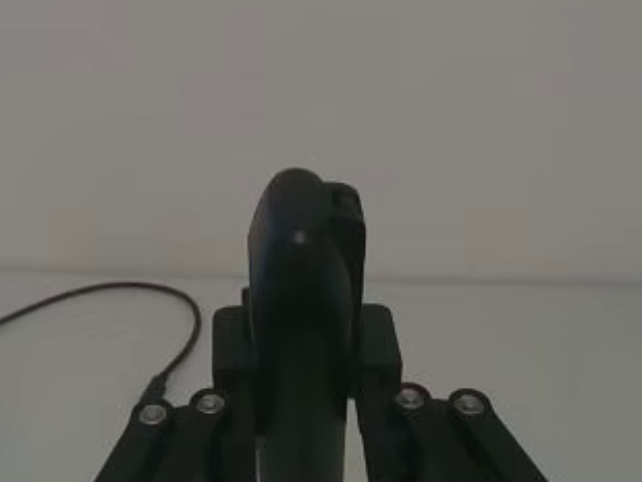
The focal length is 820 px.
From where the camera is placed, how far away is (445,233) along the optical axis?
0.681 metres

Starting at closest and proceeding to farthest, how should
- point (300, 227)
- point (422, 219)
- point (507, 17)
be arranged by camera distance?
point (300, 227) < point (507, 17) < point (422, 219)

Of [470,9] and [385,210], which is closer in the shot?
[470,9]

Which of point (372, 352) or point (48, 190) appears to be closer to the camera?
point (372, 352)

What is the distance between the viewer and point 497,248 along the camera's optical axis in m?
0.680

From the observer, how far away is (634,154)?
2.034ft

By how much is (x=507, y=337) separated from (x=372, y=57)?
0.232 m

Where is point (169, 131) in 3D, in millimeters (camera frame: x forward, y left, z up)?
(673, 127, 91)

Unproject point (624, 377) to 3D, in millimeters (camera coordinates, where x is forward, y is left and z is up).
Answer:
(573, -204, -91)

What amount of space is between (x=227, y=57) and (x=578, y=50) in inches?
10.29

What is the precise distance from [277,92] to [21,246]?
0.303 m

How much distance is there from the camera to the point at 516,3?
574 mm

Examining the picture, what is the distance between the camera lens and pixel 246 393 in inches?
6.25

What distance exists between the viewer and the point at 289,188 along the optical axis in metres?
0.155

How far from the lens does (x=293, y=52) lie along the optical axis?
0.620m

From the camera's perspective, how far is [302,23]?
0.607m

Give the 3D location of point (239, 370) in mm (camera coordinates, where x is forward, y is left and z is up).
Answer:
(158, 16, -25)

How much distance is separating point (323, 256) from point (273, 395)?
0.030 m

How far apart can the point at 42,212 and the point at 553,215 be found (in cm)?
44.6

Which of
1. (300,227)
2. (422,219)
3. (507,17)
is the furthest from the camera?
(422,219)

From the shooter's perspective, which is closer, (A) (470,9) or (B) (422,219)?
(A) (470,9)

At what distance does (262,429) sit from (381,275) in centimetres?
55.3

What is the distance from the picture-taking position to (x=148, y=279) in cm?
74.0
